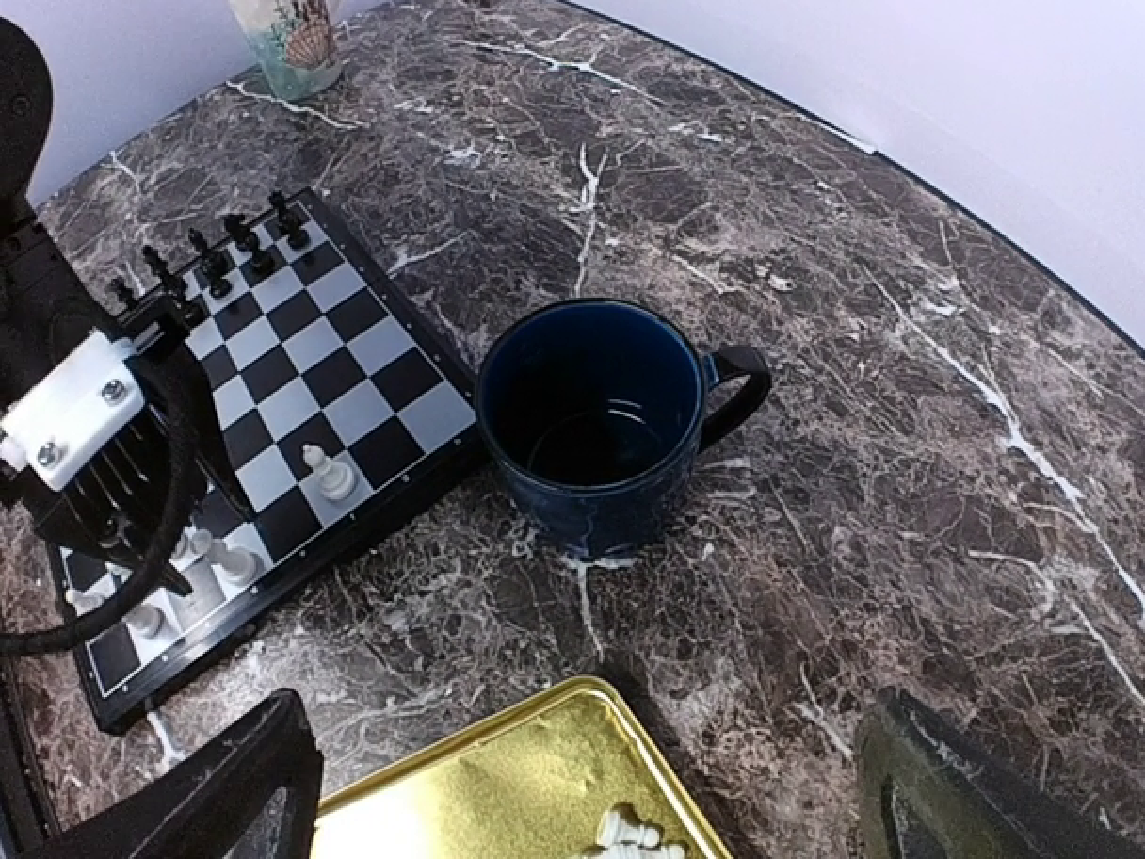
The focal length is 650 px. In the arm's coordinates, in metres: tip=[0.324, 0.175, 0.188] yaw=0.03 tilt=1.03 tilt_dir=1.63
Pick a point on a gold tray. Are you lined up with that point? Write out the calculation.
Gold tray: at (520, 784)
Where the gripper would land, going straight down: (607, 766)
Error right in the picture ≈ -0.036 m
Error up in the picture ≈ -0.009 m
Picture right, in the arm's axes = (cos(yaw), sin(yaw)) = (cos(0.03), sin(0.03)) = (1.000, 0.030)
Picture up, in the arm's axes = (-sin(yaw), cos(yaw)) = (-0.030, 1.000)
Move = error right × picture right + error up × picture up = -0.036 × (1.000, 0.030) + (-0.009) × (-0.030, 1.000) = (-0.036, -0.010) m
Target = tip + move = (0.324, 0.175) + (-0.036, -0.010) = (0.288, 0.165) m
Distance to move = √((-0.036)² + (-0.010)²) = 0.037 m
Lined up (within 0.02 m)? 0.037 ≥ 0.02, so no
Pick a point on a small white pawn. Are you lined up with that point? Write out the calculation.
Small white pawn: at (616, 829)
Where the gripper would land, going straight down: (607, 766)
Error right in the picture ≈ 0.004 m
Error up in the picture ≈ -0.027 m
Picture right, in the arm's axes = (cos(yaw), sin(yaw)) = (cos(0.03), sin(0.03)) = (1.000, 0.030)
Picture up, in the arm's axes = (-sin(yaw), cos(yaw)) = (-0.030, 1.000)
Move = error right × picture right + error up × picture up = 0.004 × (1.000, 0.030) + (-0.027) × (-0.030, 1.000) = (0.005, -0.027) m
Target = tip + move = (0.324, 0.175) + (0.005, -0.027) = (0.329, 0.148) m
Distance to move = √(0.005² + (-0.027)²) = 0.027 m
Lined up (within 0.02 m)? 0.027 ≥ 0.02, so no
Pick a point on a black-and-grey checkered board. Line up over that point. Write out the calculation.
Black-and-grey checkered board: at (315, 355)
Where the gripper would land, going straight down: (607, 766)
Error right in the picture ≈ -0.165 m
Error up in the picture ≈ 0.211 m
Picture right, in the arm's axes = (cos(yaw), sin(yaw)) = (cos(0.03), sin(0.03)) = (1.000, 0.030)
Picture up, in the arm's axes = (-sin(yaw), cos(yaw)) = (-0.030, 1.000)
Move = error right × picture right + error up × picture up = -0.165 × (1.000, 0.030) + 0.211 × (-0.030, 1.000) = (-0.171, 0.206) m
Target = tip + move = (0.324, 0.175) + (-0.171, 0.206) = (0.153, 0.381) m
Distance to move = √((-0.171)² + 0.206²) = 0.268 m
Lined up before the move (within 0.02 m)? 0.268 ≥ 0.02, so no
